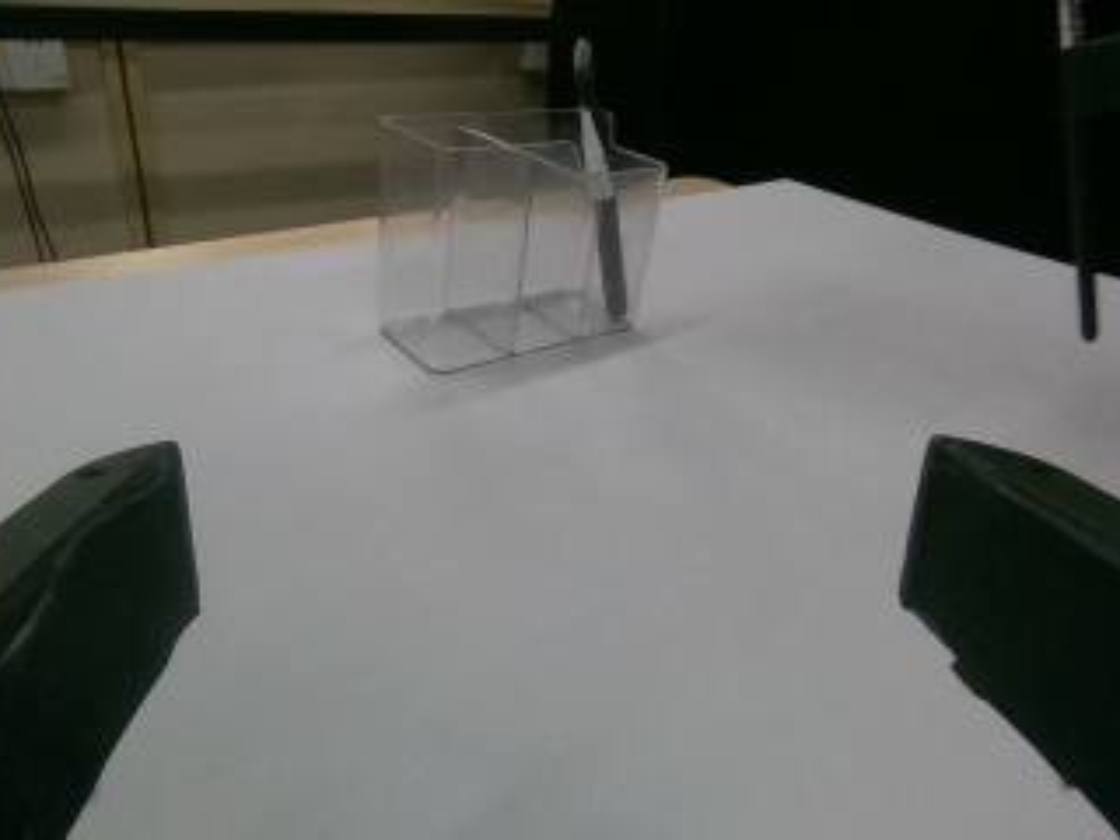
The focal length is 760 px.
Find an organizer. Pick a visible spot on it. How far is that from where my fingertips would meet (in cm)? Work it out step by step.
Where the fingertips would meet: at (538, 471), depth ≈ 11.4 cm
Organizer: at (516, 225), depth ≈ 32.4 cm
Ahead = object depth - fingertip depth = 32.4 - 11.4 = 21.0 cm
Right of the fingertips ≈ 0.9 cm
Down from the fingertips ≈ -9.1 cm
Straight-line distance = sqrt(ahead^2 + right^2 + down^2) = sqrt(21.0^2 + 0.9^2 + (-9.1)^2) = 22.9 cm
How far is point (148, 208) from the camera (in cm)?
144.1
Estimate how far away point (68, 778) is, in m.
0.070
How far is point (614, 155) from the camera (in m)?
0.377
